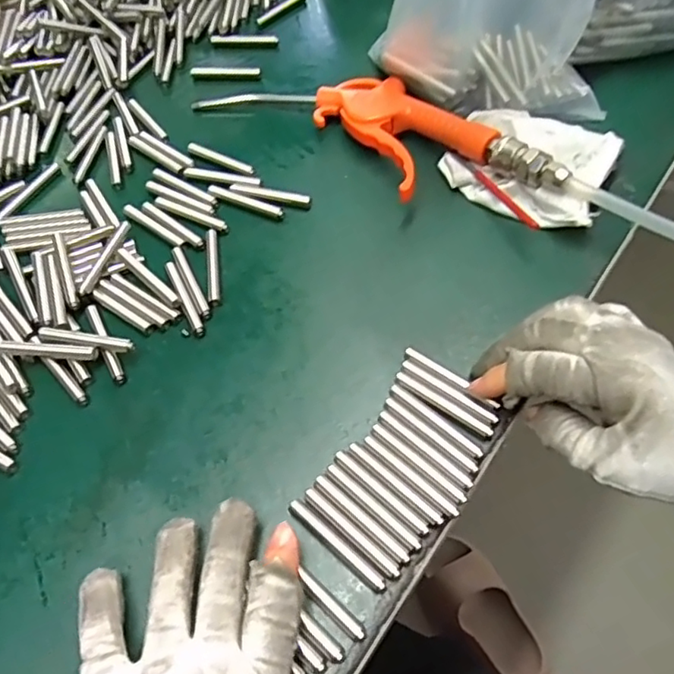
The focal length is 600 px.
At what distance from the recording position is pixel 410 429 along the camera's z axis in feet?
1.02

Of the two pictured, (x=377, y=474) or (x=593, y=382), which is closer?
(x=593, y=382)

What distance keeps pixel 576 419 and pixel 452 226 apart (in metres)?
0.16

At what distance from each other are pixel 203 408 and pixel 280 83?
296 millimetres

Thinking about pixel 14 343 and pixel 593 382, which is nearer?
pixel 593 382

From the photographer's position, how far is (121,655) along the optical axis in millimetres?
252

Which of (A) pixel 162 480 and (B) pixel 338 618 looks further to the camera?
(A) pixel 162 480

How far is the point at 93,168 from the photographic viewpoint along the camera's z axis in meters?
0.44

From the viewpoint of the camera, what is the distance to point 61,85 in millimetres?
487

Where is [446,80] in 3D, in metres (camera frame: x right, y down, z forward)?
(0.077, -0.181, 0.423)

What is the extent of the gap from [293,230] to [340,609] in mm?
235

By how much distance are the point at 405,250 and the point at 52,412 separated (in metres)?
0.23

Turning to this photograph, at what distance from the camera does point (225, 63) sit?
50.1cm

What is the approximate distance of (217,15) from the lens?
20.78 inches

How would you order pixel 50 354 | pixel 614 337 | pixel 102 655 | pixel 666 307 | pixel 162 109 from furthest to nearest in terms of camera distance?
pixel 666 307, pixel 162 109, pixel 50 354, pixel 614 337, pixel 102 655

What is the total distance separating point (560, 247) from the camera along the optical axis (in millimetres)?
371

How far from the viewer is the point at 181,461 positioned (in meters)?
0.32

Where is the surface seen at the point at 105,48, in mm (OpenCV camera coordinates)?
(-197, -245, 510)

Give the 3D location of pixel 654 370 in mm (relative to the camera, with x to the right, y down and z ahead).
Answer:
(138, 15, 261)

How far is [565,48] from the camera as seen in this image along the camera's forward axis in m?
0.42

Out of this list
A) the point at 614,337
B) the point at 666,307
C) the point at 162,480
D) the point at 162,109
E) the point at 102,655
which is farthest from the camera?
the point at 666,307

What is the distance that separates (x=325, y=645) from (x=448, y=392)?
136 millimetres

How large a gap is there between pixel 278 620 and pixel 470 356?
16.8 cm
